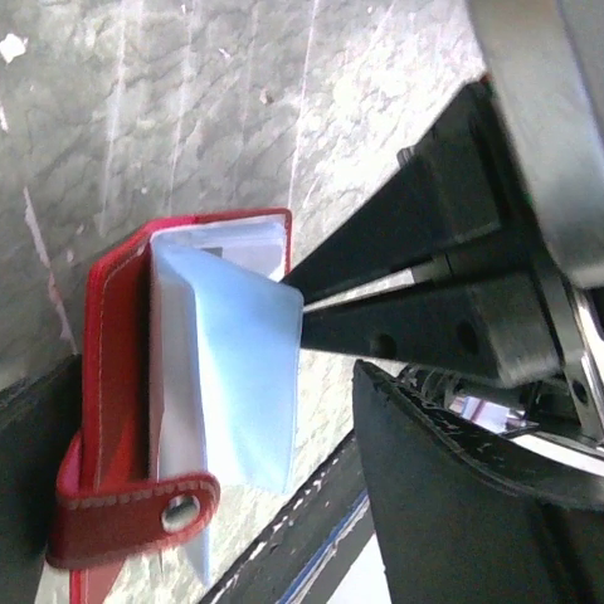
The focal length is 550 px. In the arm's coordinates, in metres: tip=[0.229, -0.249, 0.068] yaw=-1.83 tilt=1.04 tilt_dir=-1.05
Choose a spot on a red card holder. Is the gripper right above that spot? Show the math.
Red card holder: pixel (108, 525)
Going straight down, the gripper lands at: (90, 329)
Offset right in the picture ≈ -0.043 m (measured parallel to the ground, though from here the point appears right of the landing spot)
Offset up in the picture ≈ -0.023 m
Picture right, in the arm's axes = (cos(yaw), sin(yaw)) = (cos(-1.83), sin(-1.83)) = (-0.256, -0.967)
Picture up, in the arm's axes = (-sin(yaw), cos(yaw)) = (0.967, -0.256)
Move = offset right * picture right + offset up * picture up = -0.043 * (-0.256, -0.967) + (-0.023) * (0.967, -0.256) = (-0.011, 0.047) m
New position = tip + move = (0.229, -0.249) + (-0.011, 0.047) = (0.218, -0.202) m
Length of the move = sqrt((-0.011)^2 + 0.047^2) = 0.048 m
Lined up (within 0.02 m)? 0.048 >= 0.02, so no
